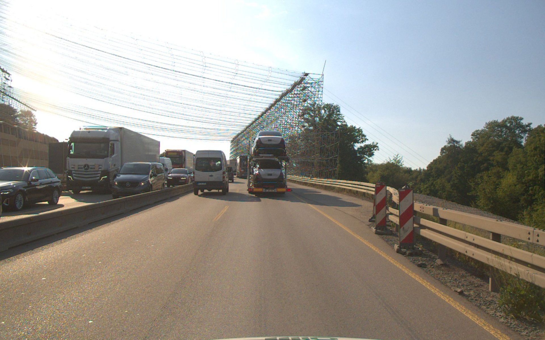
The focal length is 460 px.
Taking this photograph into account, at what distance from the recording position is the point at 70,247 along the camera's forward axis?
8.92 metres

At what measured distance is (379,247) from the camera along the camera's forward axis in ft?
30.7

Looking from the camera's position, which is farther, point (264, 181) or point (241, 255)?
point (264, 181)

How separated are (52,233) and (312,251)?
5.93 metres

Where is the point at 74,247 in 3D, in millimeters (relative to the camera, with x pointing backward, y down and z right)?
(-8958, 1490, -3961)

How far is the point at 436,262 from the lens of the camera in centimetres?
774

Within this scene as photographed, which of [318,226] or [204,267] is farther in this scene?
[318,226]

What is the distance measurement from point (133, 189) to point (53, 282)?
17.7m

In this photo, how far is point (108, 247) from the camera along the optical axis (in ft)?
29.5

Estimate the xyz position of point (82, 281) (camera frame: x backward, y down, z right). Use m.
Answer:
(-6.32, 1.50, -2.68)

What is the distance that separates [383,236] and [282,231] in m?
2.48

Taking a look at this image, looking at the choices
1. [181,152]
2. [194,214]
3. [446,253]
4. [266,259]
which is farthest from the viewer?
[181,152]

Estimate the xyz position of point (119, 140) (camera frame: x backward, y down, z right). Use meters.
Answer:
(-28.82, -1.58, -9.88)

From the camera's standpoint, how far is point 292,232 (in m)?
11.5

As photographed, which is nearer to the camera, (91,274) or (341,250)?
(91,274)

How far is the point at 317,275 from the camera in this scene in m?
6.76

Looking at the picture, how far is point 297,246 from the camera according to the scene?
9.40 metres

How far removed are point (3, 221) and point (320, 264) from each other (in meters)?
6.92

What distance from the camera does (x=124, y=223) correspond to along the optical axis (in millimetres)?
13001

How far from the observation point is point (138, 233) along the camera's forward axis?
1103 cm

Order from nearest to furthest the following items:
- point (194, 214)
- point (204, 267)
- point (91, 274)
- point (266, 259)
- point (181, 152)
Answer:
1. point (91, 274)
2. point (204, 267)
3. point (266, 259)
4. point (194, 214)
5. point (181, 152)

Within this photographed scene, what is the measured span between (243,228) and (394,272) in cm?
576

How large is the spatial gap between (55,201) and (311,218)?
1102 cm
